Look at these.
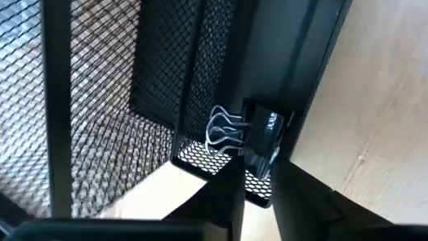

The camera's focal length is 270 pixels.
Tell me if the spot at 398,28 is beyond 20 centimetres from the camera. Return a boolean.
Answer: false
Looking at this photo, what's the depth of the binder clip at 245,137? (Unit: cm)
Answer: 13.2
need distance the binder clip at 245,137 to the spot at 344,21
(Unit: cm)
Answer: 6.9
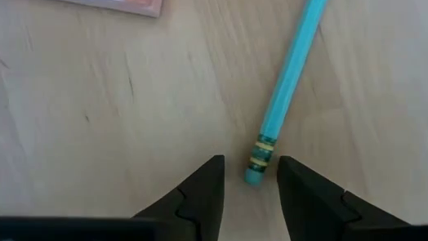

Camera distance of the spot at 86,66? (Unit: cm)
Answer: 11.5
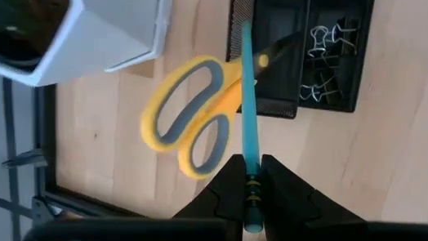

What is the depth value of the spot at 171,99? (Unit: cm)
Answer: 30.7
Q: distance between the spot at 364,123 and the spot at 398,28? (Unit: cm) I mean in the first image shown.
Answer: 4.2
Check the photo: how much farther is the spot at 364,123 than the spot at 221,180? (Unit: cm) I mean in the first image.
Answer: 3.8
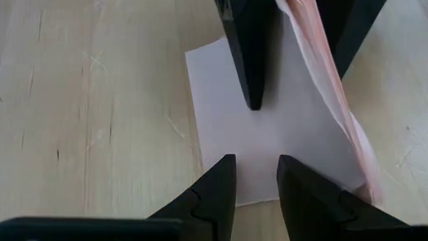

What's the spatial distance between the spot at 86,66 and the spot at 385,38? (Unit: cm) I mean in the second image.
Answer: 12.2
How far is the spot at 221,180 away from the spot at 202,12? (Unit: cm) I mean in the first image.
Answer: 9.0
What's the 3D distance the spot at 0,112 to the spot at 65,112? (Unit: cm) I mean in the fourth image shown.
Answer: 2.6
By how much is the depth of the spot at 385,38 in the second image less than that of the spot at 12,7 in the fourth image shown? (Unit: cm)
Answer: 3.0
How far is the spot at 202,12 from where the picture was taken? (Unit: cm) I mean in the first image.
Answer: 13.4
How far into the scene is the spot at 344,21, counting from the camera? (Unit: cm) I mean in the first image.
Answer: 11.2
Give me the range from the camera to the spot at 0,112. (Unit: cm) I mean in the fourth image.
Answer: 10.8
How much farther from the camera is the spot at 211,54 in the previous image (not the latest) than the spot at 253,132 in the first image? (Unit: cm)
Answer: 15.7
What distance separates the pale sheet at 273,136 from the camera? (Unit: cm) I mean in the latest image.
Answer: 10.3
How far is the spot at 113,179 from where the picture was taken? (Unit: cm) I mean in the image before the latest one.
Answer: 35.5
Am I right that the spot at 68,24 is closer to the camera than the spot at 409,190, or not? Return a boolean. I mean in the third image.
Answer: true
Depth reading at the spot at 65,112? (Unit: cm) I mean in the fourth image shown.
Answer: 10.7
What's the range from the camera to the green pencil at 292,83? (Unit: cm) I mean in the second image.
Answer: 10.0
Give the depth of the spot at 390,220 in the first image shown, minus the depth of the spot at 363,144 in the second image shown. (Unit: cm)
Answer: 2.2
